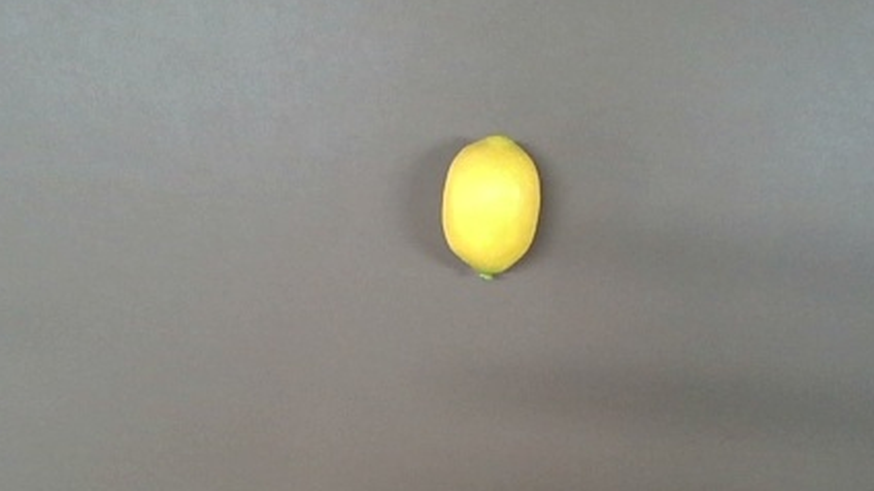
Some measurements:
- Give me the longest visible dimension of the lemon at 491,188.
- Approx. 8.9 centimetres
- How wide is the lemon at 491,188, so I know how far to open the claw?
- Approx. 6.0 centimetres
